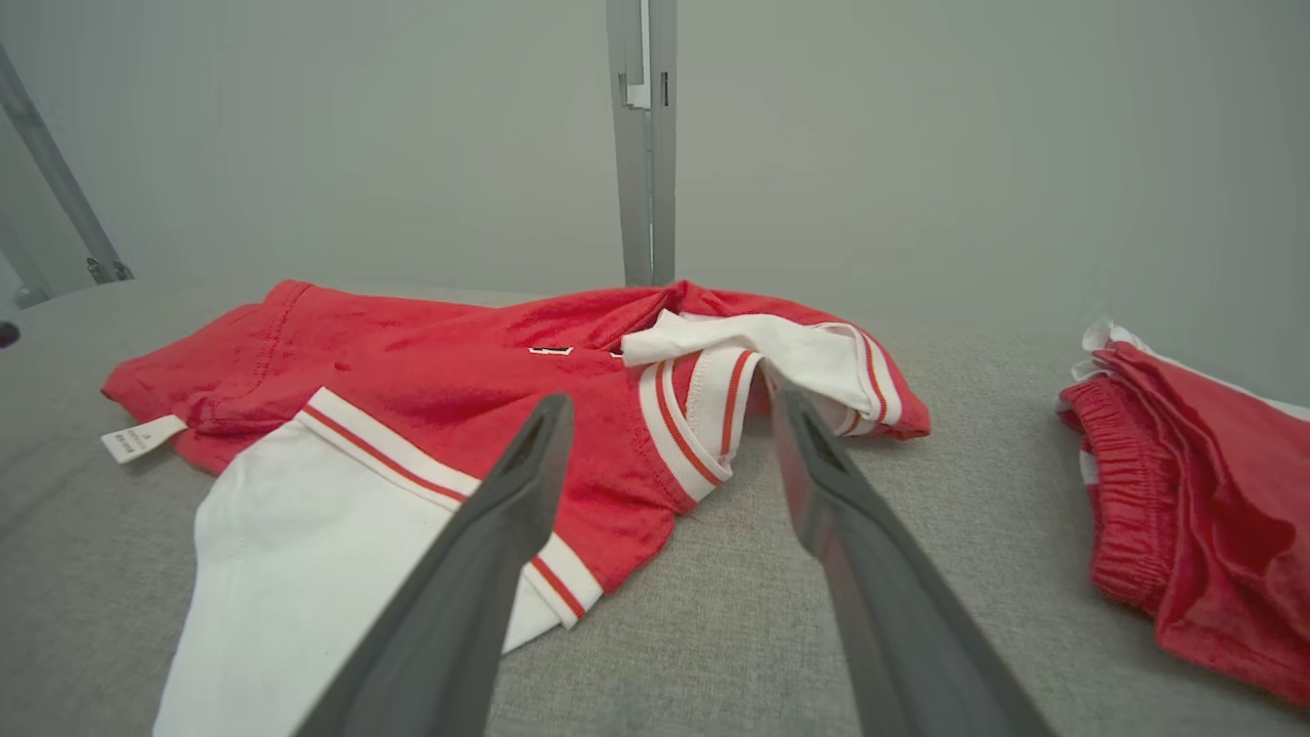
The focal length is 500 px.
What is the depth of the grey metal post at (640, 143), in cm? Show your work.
Actual size ≈ 7.4 cm
Edge pixels: (615, 143), (675, 143)
Size in pixels = 675 - 615 = 60 px
Depth = focal length × actual size / size in pixels = 500 × 7.4 / 60 = 61.7 cm
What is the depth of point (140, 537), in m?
0.205
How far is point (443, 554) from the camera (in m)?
0.070
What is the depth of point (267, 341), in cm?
29.3
